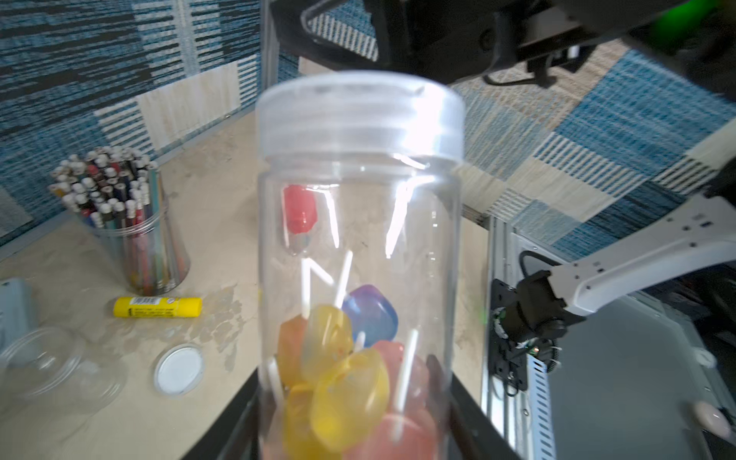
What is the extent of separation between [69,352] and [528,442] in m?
0.59

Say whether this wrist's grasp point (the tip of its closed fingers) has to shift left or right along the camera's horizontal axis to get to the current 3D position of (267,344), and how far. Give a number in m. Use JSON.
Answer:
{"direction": "left", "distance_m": 0.024}

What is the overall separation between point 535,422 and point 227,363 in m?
0.49

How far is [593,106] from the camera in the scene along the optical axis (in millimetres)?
488

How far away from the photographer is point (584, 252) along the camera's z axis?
670mm

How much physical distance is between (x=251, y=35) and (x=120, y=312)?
0.62m

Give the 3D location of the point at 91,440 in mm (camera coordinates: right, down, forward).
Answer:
(-281, 218, 274)

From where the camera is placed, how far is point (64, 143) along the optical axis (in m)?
0.39

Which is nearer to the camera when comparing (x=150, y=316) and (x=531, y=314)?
(x=150, y=316)

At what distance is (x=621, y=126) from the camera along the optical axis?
0.49m

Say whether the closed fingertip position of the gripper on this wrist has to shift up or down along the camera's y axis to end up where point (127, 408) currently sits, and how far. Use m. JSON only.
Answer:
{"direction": "down", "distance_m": 0.149}

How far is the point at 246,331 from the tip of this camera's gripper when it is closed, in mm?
339

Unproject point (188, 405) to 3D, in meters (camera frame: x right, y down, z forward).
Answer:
(-0.202, 0.207, 0.311)

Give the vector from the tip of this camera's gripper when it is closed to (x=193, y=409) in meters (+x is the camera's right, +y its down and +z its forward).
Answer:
(-0.196, 0.161, 0.216)

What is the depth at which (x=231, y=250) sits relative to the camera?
44.5 centimetres

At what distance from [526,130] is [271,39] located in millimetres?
645

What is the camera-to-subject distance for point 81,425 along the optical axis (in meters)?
0.28

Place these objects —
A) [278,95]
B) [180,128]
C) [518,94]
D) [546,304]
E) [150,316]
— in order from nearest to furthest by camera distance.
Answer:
[278,95], [150,316], [546,304], [518,94], [180,128]

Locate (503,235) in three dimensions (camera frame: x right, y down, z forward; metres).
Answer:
(0.391, 0.032, 0.682)

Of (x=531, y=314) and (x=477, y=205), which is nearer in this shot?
(x=531, y=314)

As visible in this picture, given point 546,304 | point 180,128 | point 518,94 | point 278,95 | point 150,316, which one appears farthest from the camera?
point 180,128

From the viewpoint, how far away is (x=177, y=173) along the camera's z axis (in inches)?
20.03

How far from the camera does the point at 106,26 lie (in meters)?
0.38

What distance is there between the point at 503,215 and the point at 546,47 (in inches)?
26.36

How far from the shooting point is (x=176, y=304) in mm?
349

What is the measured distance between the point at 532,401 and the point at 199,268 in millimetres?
590
